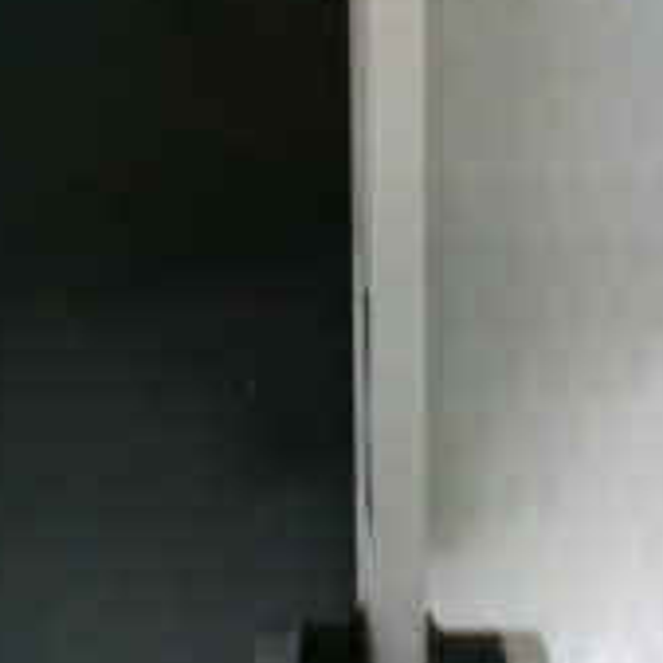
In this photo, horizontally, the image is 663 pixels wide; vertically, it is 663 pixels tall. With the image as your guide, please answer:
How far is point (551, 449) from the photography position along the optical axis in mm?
125

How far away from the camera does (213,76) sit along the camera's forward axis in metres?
0.124

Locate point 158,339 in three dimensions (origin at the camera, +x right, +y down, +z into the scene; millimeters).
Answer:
(-35, 1, 129)

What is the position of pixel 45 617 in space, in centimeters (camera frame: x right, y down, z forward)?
(-6.1, 3.4, 13.4)

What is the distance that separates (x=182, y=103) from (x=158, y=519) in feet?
0.161

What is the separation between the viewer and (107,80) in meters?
0.124

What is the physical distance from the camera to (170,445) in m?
0.131

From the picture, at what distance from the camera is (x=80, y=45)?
0.123 metres

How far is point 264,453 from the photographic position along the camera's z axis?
13.2 cm

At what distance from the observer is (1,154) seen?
0.125 m

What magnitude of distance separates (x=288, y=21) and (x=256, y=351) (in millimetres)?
38

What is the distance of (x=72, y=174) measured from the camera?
0.412ft

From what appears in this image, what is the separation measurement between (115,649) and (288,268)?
6.0 cm

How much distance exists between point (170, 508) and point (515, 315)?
2.96 inches

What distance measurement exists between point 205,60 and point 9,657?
0.271ft

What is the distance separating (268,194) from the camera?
126mm

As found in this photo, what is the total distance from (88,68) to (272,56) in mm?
36

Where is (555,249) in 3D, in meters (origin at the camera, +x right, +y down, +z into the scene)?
(0.045, -0.009, 0.122)
